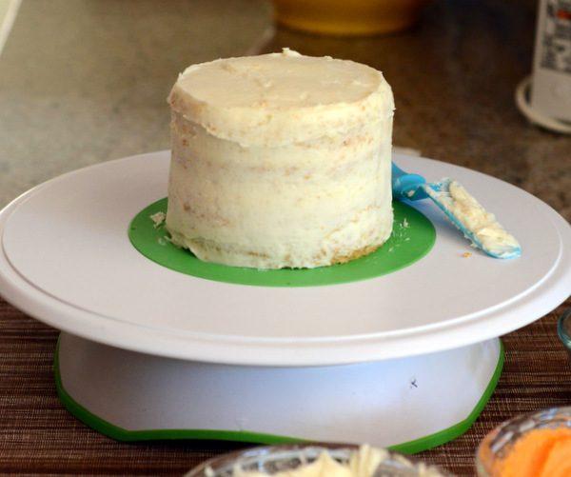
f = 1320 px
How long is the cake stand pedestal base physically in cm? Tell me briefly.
Around 21.3 cm long.
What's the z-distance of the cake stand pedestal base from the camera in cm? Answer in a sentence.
The camera is 64.7 cm from the cake stand pedestal base.
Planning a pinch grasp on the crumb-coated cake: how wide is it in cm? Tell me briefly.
11.4 cm or so.
